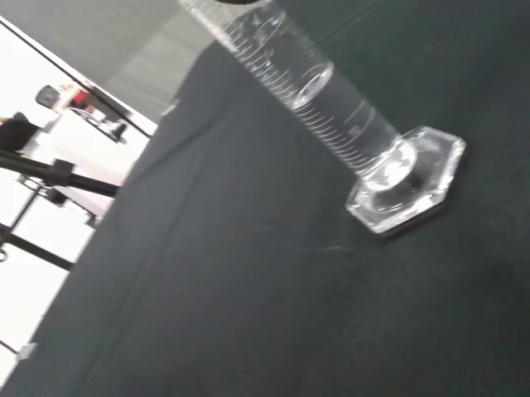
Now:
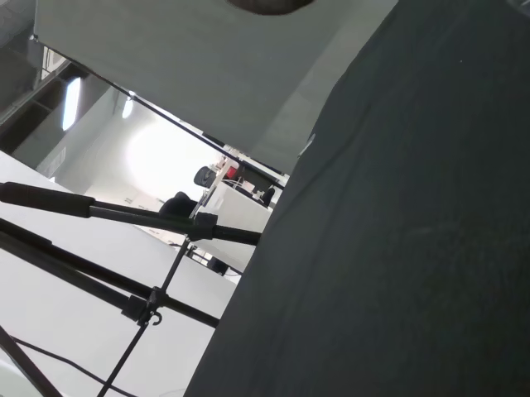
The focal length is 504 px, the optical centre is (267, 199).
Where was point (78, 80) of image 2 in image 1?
out of view
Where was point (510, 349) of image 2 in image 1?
[286, 318]
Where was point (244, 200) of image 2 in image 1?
[95, 134]
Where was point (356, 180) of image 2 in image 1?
[211, 166]
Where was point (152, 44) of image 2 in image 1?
out of view
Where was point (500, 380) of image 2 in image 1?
[278, 335]
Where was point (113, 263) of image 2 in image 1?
out of view
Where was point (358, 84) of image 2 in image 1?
[222, 66]
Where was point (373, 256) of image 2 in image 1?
[217, 238]
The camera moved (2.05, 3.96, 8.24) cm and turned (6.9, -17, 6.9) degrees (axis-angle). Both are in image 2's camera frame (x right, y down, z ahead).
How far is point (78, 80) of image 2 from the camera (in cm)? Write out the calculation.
In image 1: out of view, so can't triangulate
Depth: about 563.9 cm
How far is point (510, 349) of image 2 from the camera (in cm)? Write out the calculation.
In image 1: (286, 318)
Lens distortion: small
With the camera's turn undone = (286, 318) rotated by (-6.9, 17, -6.9) degrees = (466, 381)
Disparity in x = 466 - 510 = -44 px
Pixels from centre = 466 - 267 = 199 px
Depth = (focal length * move right - pixels from centre * move ahead) / disparity = (504 * 2.05 - 199 * 8.24) / (-44) = (1033.2 - 1639.76) / (-44) = -606.56 / (-44) = 13.8 cm
